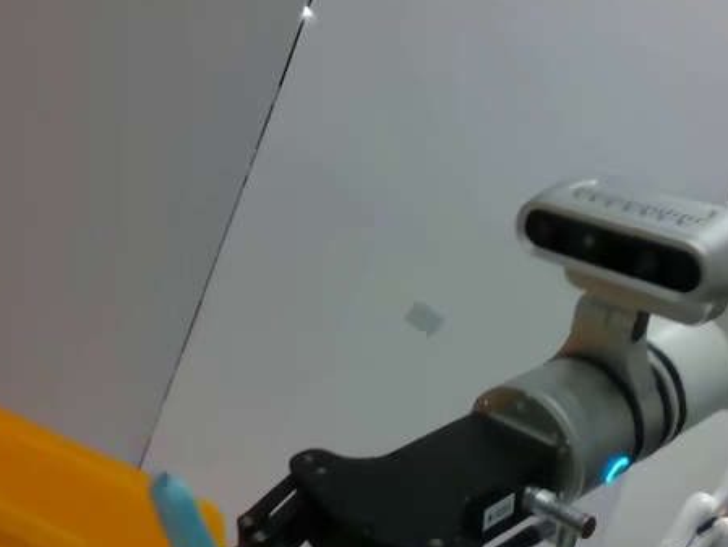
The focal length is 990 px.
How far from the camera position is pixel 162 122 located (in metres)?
0.732

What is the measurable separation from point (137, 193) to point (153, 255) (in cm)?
7.0

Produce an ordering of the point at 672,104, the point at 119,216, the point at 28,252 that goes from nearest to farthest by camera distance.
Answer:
the point at 28,252, the point at 119,216, the point at 672,104

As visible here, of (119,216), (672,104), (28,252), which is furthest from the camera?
(672,104)

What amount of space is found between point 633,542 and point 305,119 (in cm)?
172.2

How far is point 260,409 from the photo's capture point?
34.50 inches

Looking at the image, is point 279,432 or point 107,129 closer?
point 107,129

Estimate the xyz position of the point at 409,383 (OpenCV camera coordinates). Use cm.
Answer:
(3.9, 9.5, 84.9)

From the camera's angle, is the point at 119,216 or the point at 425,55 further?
the point at 425,55

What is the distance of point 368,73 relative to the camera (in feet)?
2.901

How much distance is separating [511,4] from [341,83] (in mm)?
162

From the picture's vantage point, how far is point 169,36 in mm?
705

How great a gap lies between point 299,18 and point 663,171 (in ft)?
1.130

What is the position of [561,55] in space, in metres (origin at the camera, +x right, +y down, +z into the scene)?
(0.167, -0.184, 0.846)

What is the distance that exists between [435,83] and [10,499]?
496 mm

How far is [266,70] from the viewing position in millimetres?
869

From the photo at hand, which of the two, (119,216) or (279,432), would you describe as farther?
(279,432)

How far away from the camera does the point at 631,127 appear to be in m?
0.828

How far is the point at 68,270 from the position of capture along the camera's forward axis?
0.678 meters

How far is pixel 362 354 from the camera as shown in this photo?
33.90 inches

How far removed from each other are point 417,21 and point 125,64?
0.307 meters

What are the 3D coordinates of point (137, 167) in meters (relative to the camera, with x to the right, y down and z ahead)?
(-0.165, -0.076, 0.721)

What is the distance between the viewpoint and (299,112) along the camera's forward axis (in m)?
0.895
